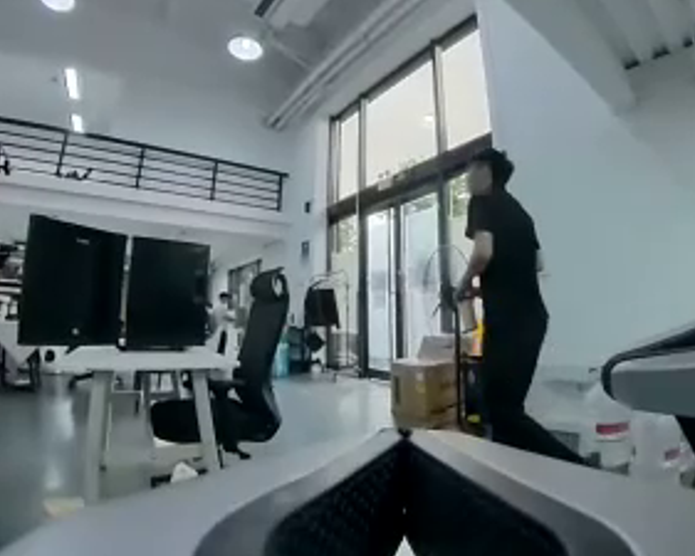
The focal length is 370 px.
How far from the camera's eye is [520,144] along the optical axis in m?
2.885

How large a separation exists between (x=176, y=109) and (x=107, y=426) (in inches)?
222.88

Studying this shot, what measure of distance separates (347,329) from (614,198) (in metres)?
3.941

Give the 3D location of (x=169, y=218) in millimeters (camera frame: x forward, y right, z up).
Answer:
(5683, -2841, 911)

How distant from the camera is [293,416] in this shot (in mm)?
3207

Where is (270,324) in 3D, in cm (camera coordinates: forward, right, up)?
(174.1, -36.0, -22.0)

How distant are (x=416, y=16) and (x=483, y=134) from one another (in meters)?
1.909

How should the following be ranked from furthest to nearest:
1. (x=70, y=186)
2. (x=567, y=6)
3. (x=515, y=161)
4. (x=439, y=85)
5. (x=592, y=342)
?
(x=70, y=186)
(x=439, y=85)
(x=515, y=161)
(x=592, y=342)
(x=567, y=6)

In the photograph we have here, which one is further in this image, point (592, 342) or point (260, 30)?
point (260, 30)

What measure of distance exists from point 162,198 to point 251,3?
3200mm

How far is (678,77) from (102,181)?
23.179 feet

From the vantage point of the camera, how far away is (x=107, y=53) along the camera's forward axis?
502.0 centimetres

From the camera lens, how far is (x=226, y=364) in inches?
49.75

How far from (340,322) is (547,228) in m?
3.444

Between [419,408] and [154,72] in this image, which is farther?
[154,72]

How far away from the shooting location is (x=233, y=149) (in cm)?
643.9

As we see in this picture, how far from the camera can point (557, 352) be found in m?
2.546

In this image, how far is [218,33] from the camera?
540.4cm

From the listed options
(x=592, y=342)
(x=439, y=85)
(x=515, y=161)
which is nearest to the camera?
(x=592, y=342)

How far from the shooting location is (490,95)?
3156 mm

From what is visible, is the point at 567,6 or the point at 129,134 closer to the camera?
the point at 567,6

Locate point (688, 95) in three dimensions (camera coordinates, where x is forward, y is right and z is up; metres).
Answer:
(1.711, 2.274, 1.231)

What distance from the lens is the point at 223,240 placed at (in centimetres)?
649.7
